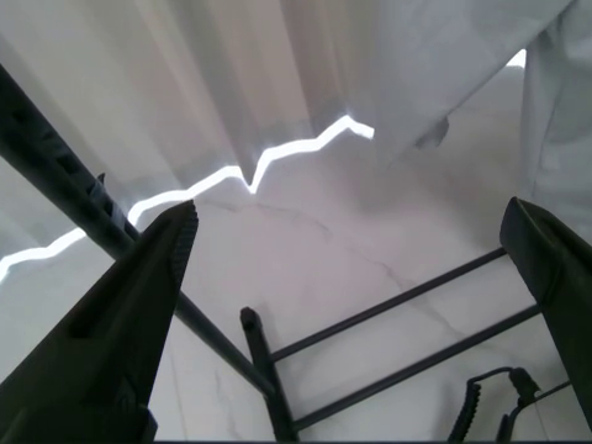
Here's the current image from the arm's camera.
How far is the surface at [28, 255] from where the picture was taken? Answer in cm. 115.7
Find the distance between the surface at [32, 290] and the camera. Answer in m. 1.100
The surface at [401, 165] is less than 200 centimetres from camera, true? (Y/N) Y
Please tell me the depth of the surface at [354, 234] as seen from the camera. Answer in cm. 97.9
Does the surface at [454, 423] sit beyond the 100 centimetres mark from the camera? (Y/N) N
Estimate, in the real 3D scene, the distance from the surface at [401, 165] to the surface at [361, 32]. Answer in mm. 356
